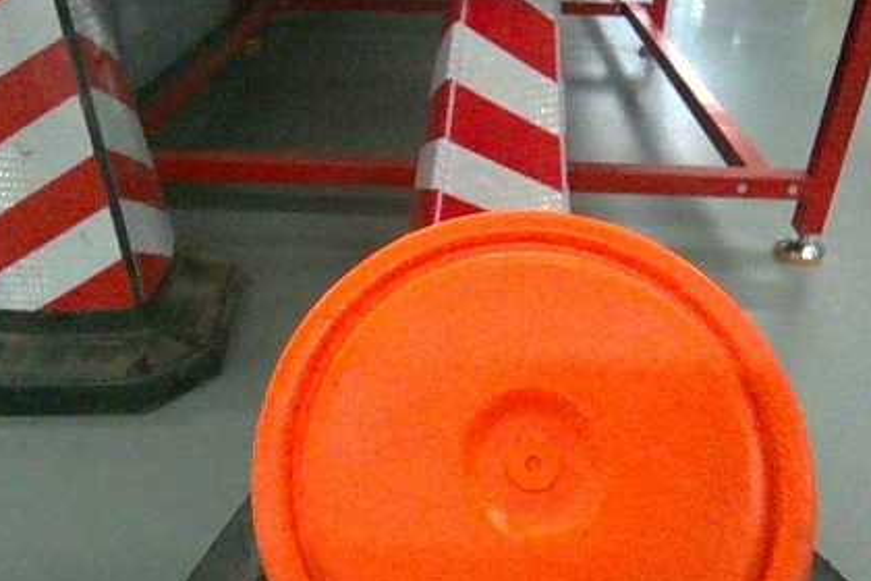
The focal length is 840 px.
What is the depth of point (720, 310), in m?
0.07
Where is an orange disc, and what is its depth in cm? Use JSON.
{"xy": [536, 474], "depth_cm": 6.9}
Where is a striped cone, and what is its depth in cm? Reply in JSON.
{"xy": [92, 318], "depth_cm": 102.9}
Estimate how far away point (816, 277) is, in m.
1.34
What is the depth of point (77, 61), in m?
0.92
